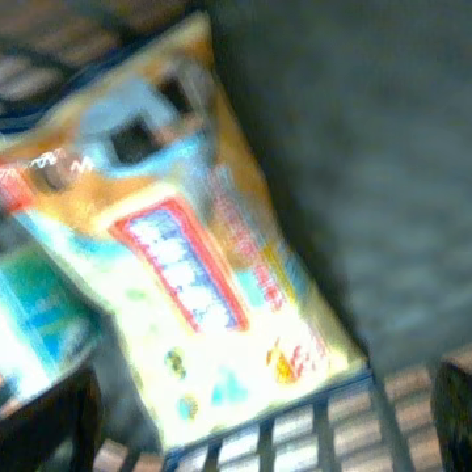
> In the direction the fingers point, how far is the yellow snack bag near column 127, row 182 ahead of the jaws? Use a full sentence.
Ignoring sideways offset, the yellow snack bag near column 127, row 182 is ahead of the fingertips along the gripper's axis by 11.4 cm.
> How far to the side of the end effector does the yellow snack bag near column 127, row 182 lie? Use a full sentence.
The left/right displacement of the yellow snack bag near column 127, row 182 relative to the tool tip is 6.4 cm left.
